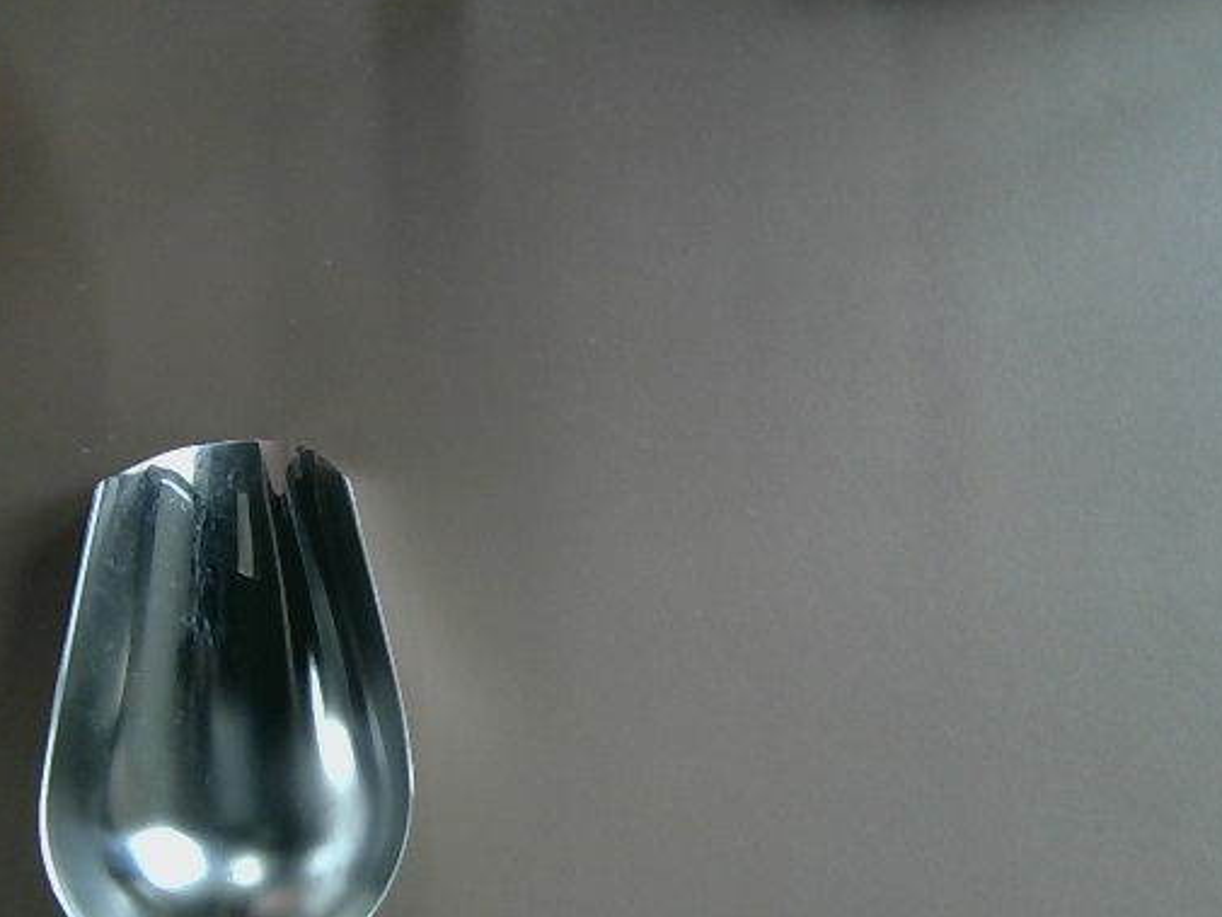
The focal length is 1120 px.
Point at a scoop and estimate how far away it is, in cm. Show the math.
Pixel: (226, 789)
Endpoints: (46, 769), (406, 818)
Size in the image = √((406 − 46)² + (818 − 769)²) = 363 px
Real size ≈ 9.8 cm
Distance = focal length × real size / size in the image = 1120 × 9.8 / 363 = 30.2 cm
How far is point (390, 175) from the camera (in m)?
0.328
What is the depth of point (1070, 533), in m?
0.341
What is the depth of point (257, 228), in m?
0.328
